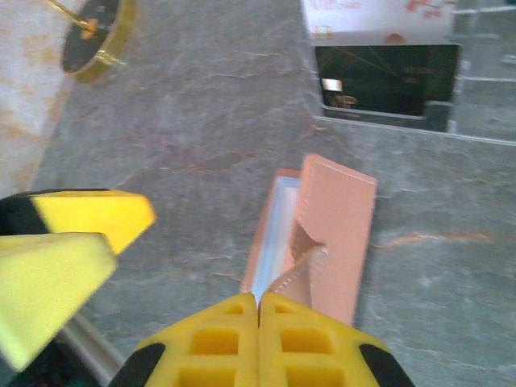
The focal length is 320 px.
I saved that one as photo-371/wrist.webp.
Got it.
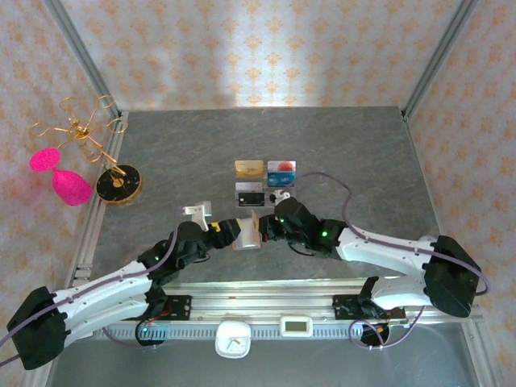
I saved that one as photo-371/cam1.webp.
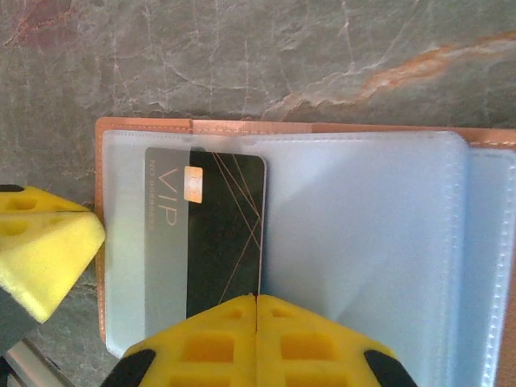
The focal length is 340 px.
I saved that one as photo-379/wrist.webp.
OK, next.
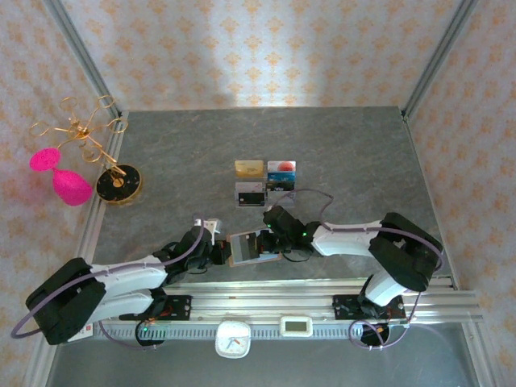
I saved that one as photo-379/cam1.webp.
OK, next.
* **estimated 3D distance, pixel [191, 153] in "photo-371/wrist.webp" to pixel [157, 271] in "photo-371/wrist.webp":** 11.6cm
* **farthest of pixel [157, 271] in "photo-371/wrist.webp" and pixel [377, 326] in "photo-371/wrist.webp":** pixel [157, 271] in "photo-371/wrist.webp"
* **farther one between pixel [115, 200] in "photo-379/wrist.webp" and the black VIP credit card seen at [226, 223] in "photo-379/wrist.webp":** pixel [115, 200] in "photo-379/wrist.webp"
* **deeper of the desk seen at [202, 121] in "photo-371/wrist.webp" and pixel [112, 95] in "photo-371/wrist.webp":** pixel [112, 95] in "photo-371/wrist.webp"
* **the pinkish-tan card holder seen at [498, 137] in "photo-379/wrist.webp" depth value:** 7.2cm
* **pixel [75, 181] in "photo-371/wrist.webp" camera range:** 41.4cm
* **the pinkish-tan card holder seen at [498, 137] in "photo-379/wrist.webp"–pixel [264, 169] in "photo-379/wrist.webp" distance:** 5.4cm
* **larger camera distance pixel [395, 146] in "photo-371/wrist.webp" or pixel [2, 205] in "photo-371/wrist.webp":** pixel [395, 146] in "photo-371/wrist.webp"
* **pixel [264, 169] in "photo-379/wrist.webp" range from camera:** 9.3cm
